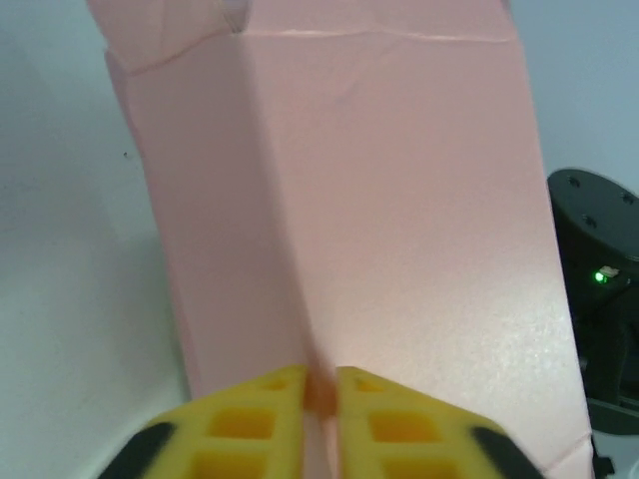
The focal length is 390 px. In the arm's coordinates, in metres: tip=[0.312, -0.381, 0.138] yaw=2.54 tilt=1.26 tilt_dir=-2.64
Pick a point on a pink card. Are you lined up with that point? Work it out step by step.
Pink card: pixel (399, 201)
Spot straight below the gripper: (73, 421)
Error right in the image ≈ 0.011 m
Error up in the image ≈ 0.053 m
Image right, in the arm's axes = (cos(yaw), sin(yaw)) = (cos(2.54), sin(2.54)) = (-0.824, 0.566)
Image up, in the arm's axes = (-sin(yaw), cos(yaw)) = (-0.566, -0.824)
Move = error right · image right + error up · image up = 0.011 · (-0.824, 0.566) + 0.053 · (-0.566, -0.824) = (-0.039, -0.037) m
New position = tip + move = (0.312, -0.381) + (-0.039, -0.037) = (0.273, -0.418) m
Length of the move = √((-0.039)² + (-0.037)²) = 0.054 m
Lined up (within 0.02 m)? 0.054 ≥ 0.02, so no
